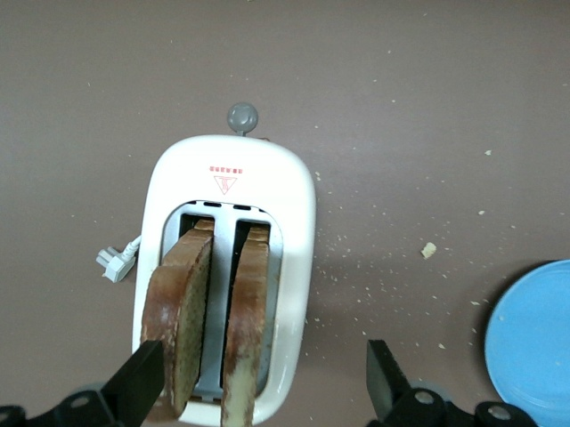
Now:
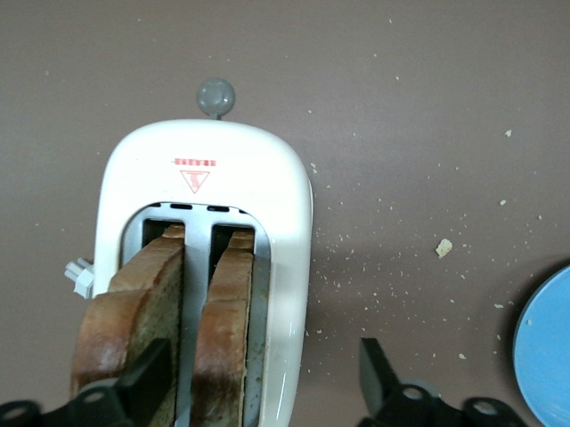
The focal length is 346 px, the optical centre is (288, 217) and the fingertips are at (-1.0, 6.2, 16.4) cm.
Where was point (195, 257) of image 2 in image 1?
[222, 245]
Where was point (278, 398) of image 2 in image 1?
[280, 375]
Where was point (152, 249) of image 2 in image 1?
[190, 237]
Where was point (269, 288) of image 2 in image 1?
[280, 274]
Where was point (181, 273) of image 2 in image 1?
[209, 258]
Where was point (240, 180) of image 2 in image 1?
[261, 185]
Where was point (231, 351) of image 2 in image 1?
[256, 310]
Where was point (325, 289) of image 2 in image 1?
[323, 282]
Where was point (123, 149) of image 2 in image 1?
[168, 157]
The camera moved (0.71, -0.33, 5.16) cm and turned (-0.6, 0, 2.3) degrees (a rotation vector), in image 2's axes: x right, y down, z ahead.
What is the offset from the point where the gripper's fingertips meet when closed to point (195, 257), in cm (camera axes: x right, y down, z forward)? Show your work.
Match in image 1: (222, 245)
Lens distortion: small
With the camera's turn undone = (222, 245) rotated by (0.6, 0, -2.3) degrees = (223, 244)
Disparity in x = 223 − 195 = 28 px
Pixels from centre = 223 − 288 = -65 px
Depth = (focal length × move right − pixels from centre × move ahead) ÷ disparity = (346 × 0.71 − (-65) × 5.16) ÷ 28 = (245.66 − (-335.4)) ÷ 28 = 581.06 ÷ 28 = 20.8 cm
Right of the camera = (x − centre x) × depth ÷ focal length = (195 − 288) × 20.8 ÷ 346 = -5.6 cm
Down from the camera = (y − centre y) × depth ÷ focal length = (257 − 217) × 20.8 ÷ 346 = 2.4 cm
Offset = (right, down, depth) − fingertips = (-5.6, 2.4, 20.8) − (-1.0, 6.2, 16.4) = (-4.6, -3.8, 4.4) cm
If I closed now, would that point be between the fingertips? no
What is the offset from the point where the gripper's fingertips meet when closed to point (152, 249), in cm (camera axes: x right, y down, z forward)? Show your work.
Match in image 1: (190, 237)
Lens distortion: small
With the camera's turn undone = (190, 237) rotated by (0.6, 0, -2.3) degrees = (191, 237)
Disparity in x = 191 − 152 = 39 px
Pixels from centre = 191 − 288 = -97 px
Depth = (focal length × move right − pixels from centre × move ahead) ÷ disparity = (346 × 0.71 − (-97) × 5.16) ÷ 39 = (245.66 − (-500.52)) ÷ 39 = 746.18 ÷ 39 = 19.1 cm
Right of the camera = (x − centre x) × depth ÷ focal length = (152 − 288) × 19.1 ÷ 346 = -7.5 cm
Down from the camera = (y − centre y) × depth ÷ focal length = (249 − 217) × 19.1 ÷ 346 = 1.8 cm
Offset = (right, down, depth) − fingertips = (-7.5, 1.8, 19.1) − (-1.0, 6.2, 16.4) = (-6.5, -4.4, 2.7) cm
If I closed now, would that point be between the fingertips? no
